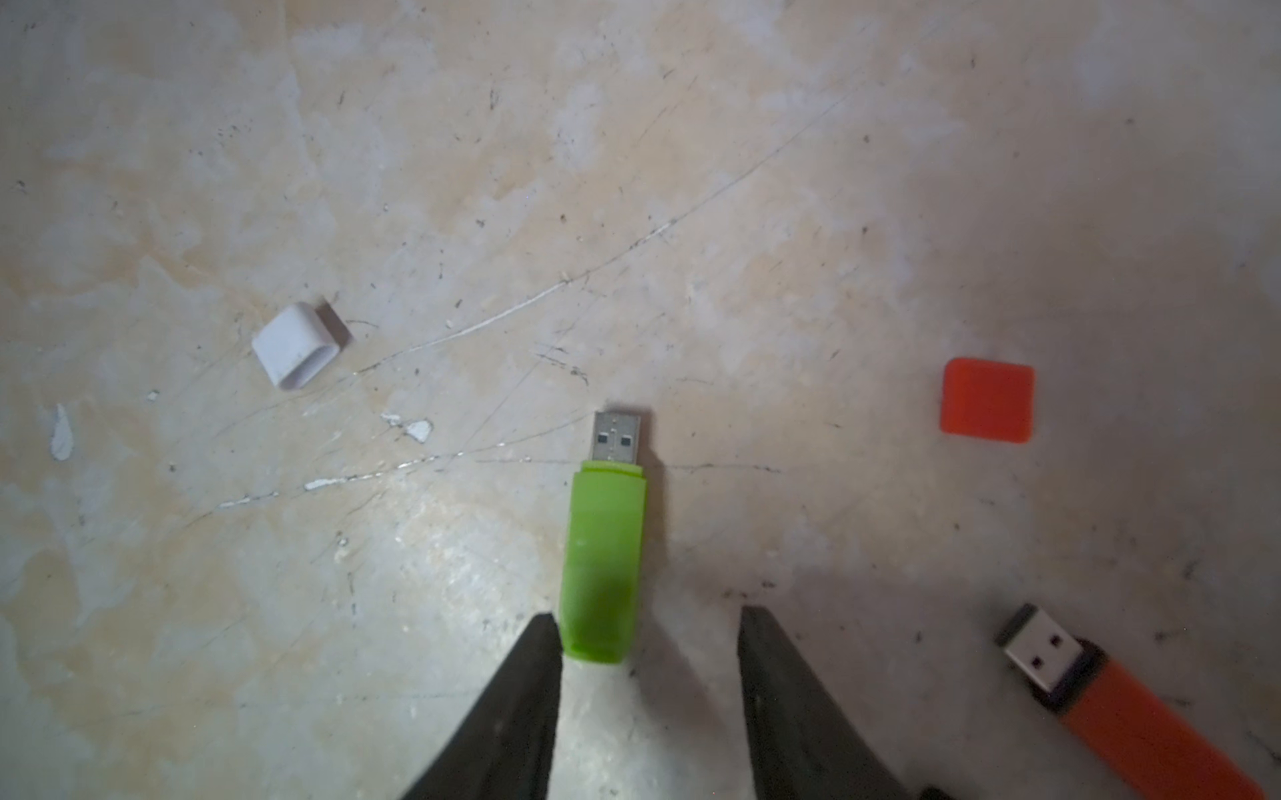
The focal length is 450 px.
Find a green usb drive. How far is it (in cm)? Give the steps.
Position in the image: (604, 555)
Opposite edges: (568, 534), (640, 540)
Size in pixels = √((640 - 568)² + (540 - 534)²) = 72 px
Physical size ≈ 1.8 cm
Distance from the camera = focal length × physical size / size in pixels = 450 × 1.8 / 72 = 11.2 cm
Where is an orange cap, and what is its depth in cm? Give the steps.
Position in the image: (989, 401)
Opposite edges: (983, 439), (993, 361)
Size in pixels = √((993 - 983)² + (439 - 361)²) = 79 px
Physical size ≈ 1.8 cm
Distance from the camera = focal length × physical size / size in pixels = 450 × 1.8 / 79 = 10.3 cm
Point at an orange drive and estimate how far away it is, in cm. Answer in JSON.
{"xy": [1110, 700], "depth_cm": 9.5}
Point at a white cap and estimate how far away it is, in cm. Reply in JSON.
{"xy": [297, 345], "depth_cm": 12.6}
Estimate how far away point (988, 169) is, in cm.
11.7
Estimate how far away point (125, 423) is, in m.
0.139
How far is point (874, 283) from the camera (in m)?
0.117
